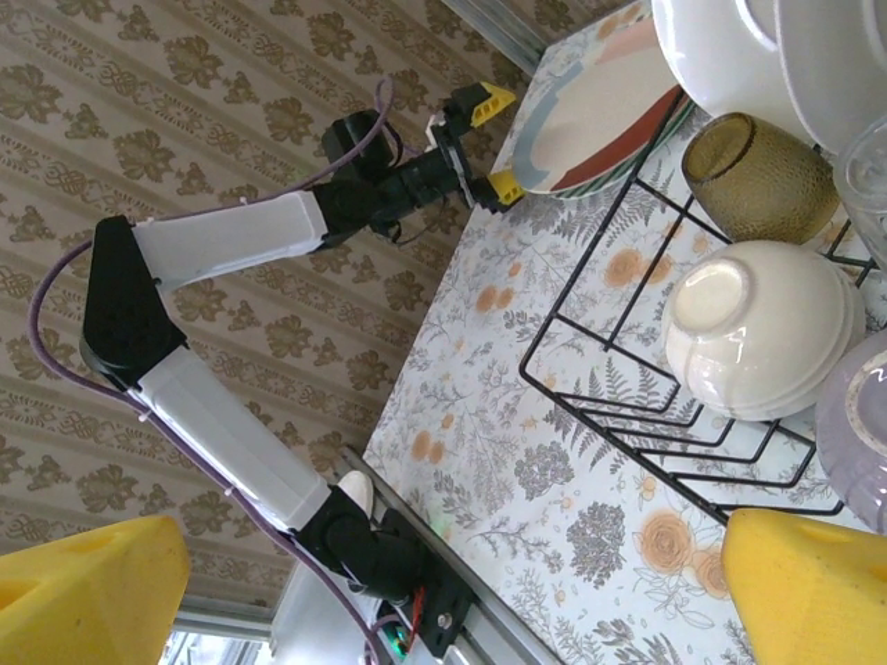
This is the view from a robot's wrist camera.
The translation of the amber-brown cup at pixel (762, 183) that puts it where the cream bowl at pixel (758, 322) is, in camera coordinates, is 2.0 centimetres to the left, 8.4 centimetres down and 3.0 centimetres back.
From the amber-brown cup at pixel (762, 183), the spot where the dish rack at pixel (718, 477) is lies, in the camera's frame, 1.1 centimetres to the left, 18.5 centimetres down and 3.2 centimetres forward.
